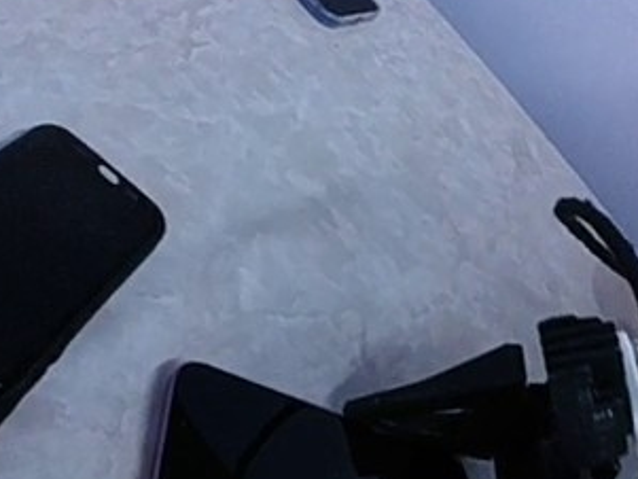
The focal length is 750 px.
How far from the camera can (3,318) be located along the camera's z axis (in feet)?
0.841

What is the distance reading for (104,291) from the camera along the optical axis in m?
0.286

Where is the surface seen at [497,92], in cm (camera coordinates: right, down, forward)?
(15.0, -12.9, 62.6)

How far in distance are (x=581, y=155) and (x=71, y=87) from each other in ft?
1.690

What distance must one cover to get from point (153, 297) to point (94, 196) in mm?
51

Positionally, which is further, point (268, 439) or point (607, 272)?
point (607, 272)

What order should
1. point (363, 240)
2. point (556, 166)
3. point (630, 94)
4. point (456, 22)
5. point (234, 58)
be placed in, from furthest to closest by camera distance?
point (456, 22), point (630, 94), point (556, 166), point (234, 58), point (363, 240)

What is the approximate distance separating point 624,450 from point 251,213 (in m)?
0.212

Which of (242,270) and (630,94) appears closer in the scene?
(242,270)

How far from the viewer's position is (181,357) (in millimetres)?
295

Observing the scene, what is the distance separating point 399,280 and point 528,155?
0.801 ft

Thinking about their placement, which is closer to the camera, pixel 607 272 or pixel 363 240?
pixel 363 240

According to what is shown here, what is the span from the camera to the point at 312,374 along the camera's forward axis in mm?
327

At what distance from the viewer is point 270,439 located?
0.287 m

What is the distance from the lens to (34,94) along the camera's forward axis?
333 mm

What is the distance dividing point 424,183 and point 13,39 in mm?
261

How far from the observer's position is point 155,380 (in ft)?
0.922

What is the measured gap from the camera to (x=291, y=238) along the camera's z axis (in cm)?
37.2

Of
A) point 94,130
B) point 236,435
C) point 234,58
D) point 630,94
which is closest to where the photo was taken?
point 236,435

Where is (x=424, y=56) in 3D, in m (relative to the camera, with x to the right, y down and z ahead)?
(0.082, -0.148, 0.587)

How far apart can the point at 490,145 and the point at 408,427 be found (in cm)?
31.0

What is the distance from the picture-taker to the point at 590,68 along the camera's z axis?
0.671m

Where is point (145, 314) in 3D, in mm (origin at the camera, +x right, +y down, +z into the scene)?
(-70, 29, 297)
